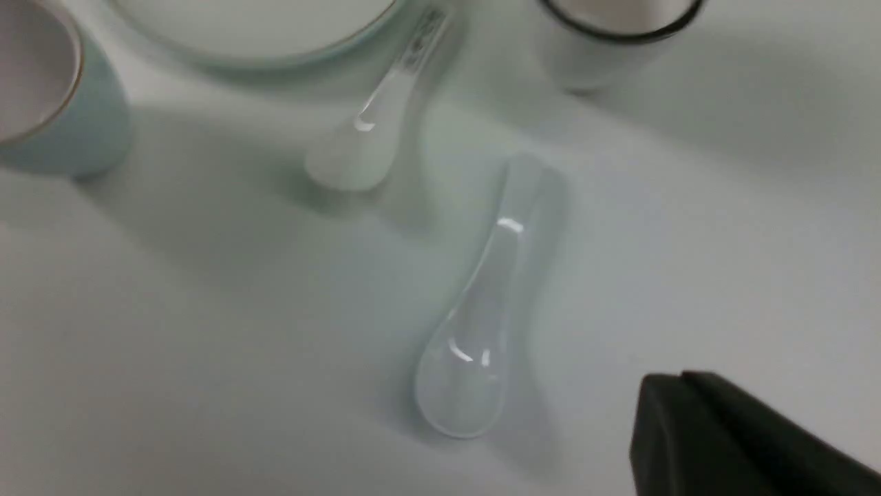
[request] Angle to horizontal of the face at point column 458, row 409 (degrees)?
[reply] 1 degree
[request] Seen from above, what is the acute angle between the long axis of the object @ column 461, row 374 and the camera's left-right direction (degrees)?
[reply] 78 degrees
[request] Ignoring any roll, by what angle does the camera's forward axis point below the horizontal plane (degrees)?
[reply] 73 degrees
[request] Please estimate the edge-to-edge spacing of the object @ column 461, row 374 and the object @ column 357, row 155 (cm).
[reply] 5.7cm
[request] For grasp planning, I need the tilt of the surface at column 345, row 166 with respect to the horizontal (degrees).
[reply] 9 degrees
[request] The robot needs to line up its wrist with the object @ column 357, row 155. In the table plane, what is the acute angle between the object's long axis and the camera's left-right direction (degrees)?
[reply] 55 degrees
